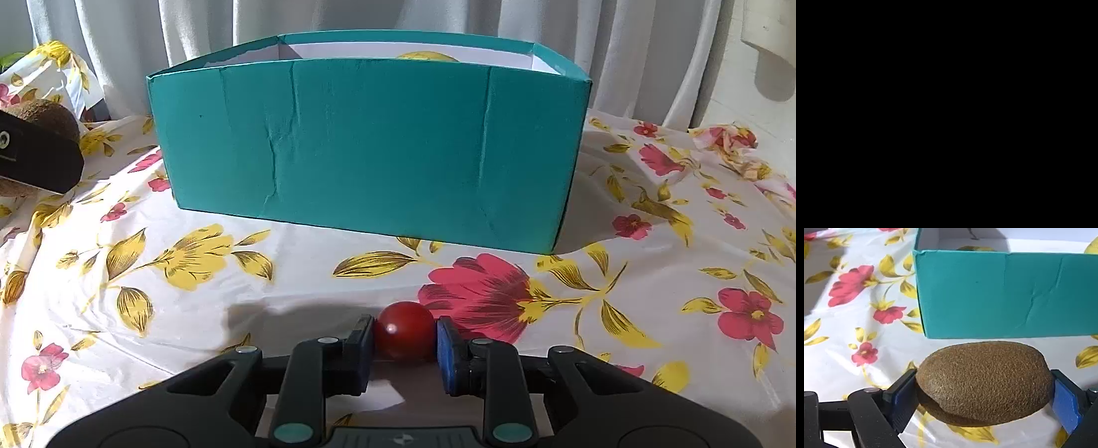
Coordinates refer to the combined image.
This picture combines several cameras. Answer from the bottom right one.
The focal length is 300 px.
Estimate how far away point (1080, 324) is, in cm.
30.8
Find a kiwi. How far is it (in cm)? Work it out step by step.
Pixel: (984, 382)
Edges: (917, 390), (1053, 378)
Size in pixels = √((1053 − 917)² + (390 − 378)²) = 137 px
Actual size ≈ 5.9 cm
Distance = focal length × actual size / size in pixels = 300 × 5.9 / 137 = 12.9 cm
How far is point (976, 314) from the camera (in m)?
0.29
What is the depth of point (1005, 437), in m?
0.23
